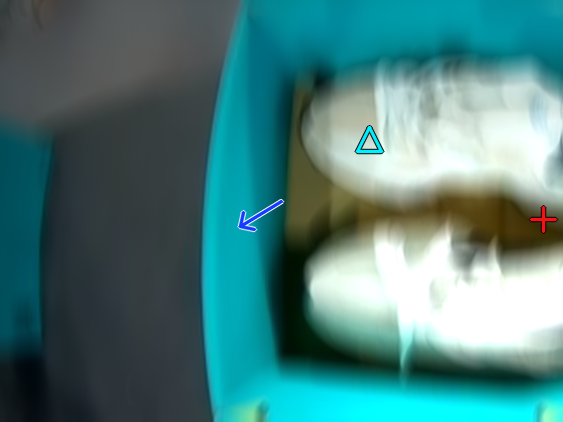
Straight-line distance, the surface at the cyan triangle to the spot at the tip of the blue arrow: 11.3 centimetres.
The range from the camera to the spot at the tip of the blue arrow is 25.8 centimetres.
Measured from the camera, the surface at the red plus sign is 27.8 centimetres away.
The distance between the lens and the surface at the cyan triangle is 26.7 centimetres.
